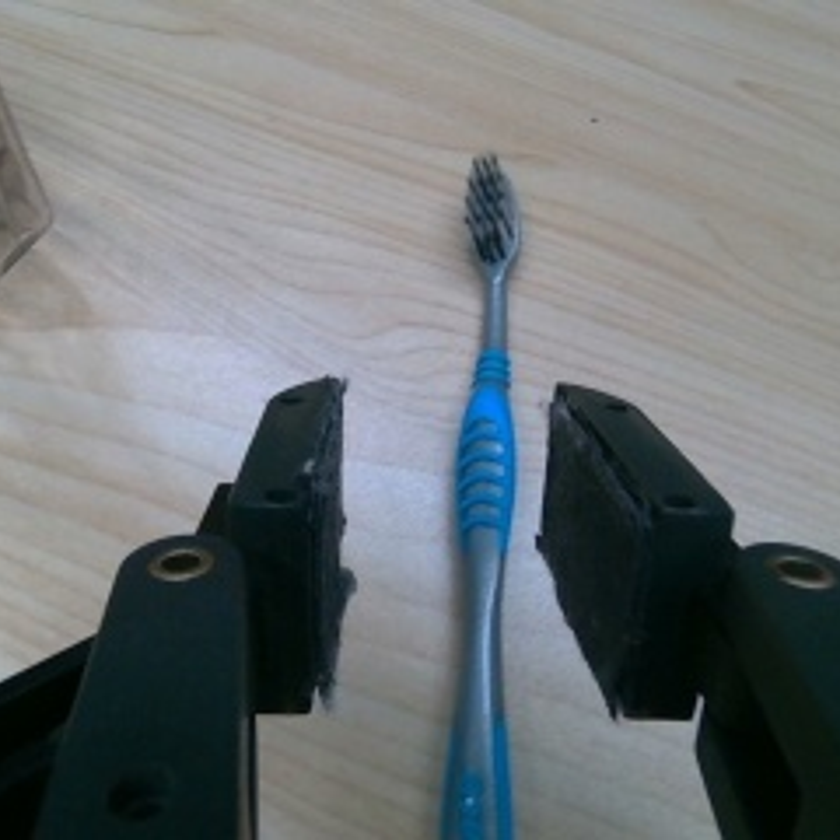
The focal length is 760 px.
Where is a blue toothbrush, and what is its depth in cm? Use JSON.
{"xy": [474, 803], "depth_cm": 13.4}
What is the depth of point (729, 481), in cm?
17.5
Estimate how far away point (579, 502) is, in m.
0.091
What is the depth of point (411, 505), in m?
0.169
